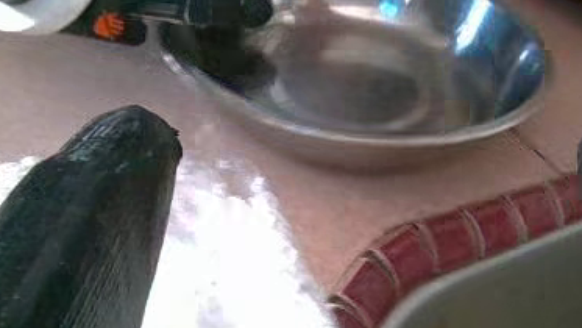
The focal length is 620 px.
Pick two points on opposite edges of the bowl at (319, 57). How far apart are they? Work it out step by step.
True size ~ 16.0 cm
Endpoints: (161, 33), (542, 92)
Size in the image = sqrt((542 - 161)**2 + (92 - 33)**2) = 386 px
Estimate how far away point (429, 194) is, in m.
0.234
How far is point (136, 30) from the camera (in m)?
0.250
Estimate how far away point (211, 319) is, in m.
0.128
